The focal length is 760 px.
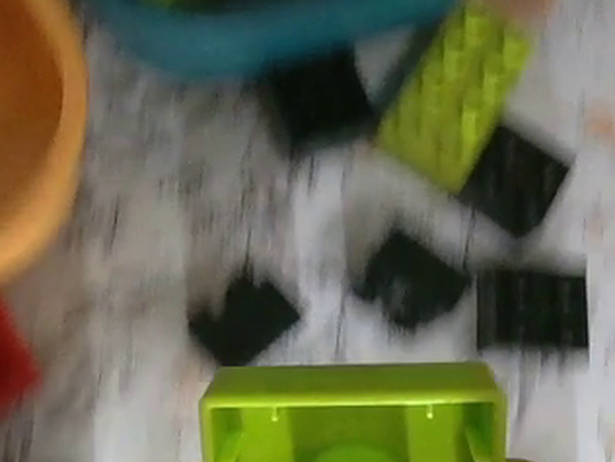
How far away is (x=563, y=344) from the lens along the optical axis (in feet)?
0.785

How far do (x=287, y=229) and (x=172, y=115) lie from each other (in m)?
0.056

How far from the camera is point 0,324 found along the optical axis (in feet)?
0.713

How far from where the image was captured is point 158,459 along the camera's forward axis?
235mm

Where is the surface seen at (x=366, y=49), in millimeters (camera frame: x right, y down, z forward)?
(22, -66, 277)

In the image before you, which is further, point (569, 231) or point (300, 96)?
point (569, 231)

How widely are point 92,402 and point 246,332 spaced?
0.058 metres

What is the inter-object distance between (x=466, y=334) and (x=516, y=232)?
38mm

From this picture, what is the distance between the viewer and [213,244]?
254 millimetres

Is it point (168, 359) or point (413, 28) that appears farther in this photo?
point (413, 28)

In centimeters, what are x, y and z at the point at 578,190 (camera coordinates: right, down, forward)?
(10.0, -1.5, 27.5)

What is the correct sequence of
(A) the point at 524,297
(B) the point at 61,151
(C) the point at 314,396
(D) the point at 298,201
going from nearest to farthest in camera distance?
(C) the point at 314,396 → (B) the point at 61,151 → (A) the point at 524,297 → (D) the point at 298,201

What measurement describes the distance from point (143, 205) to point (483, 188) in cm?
11.3

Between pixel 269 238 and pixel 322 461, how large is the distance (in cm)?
17.6

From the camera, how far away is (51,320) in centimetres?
24.1

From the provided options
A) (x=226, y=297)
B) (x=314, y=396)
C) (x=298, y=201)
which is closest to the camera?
(x=314, y=396)

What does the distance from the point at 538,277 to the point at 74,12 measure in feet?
0.596

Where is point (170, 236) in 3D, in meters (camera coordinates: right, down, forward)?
(-0.045, 0.002, 0.252)

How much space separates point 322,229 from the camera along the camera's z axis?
26.0 centimetres

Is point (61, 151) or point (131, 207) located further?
point (131, 207)

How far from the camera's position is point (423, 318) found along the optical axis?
22.9 cm

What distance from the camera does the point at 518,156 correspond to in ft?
0.829

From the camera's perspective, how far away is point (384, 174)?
26.7 centimetres
